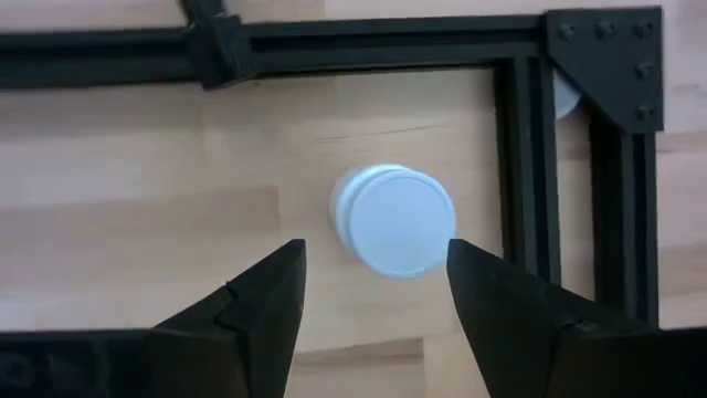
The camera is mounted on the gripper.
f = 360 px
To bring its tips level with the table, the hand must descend 75 millimeters.
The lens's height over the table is 182 millimeters.
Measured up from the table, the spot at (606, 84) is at 23 millimeters.
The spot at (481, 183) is 0 millimeters above the table.
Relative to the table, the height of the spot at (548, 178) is 18 millimeters.
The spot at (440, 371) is 0 millimeters above the table.
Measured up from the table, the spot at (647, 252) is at 18 millimeters.
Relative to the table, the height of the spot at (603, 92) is 23 millimeters.
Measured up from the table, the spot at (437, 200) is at 69 millimeters.
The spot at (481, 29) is 19 millimeters above the table.
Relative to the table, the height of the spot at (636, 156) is 17 millimeters.
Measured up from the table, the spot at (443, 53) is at 19 millimeters.
